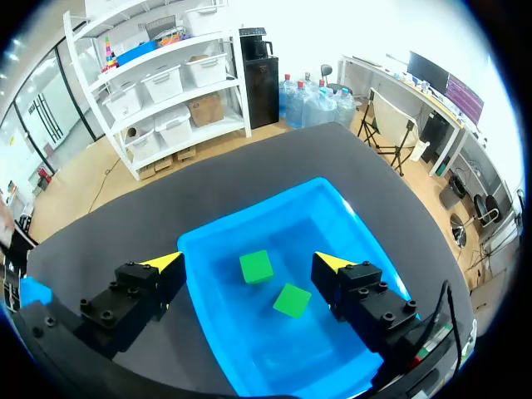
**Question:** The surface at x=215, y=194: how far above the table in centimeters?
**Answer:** Measured up from the table, the surface at x=215, y=194 is at 0.0 cm.

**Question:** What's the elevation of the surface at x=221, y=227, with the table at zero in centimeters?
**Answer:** Measured up from the table, the surface at x=221, y=227 is at 7.1 cm.

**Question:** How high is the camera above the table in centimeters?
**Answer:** The camera is 21.4 cm above the table.

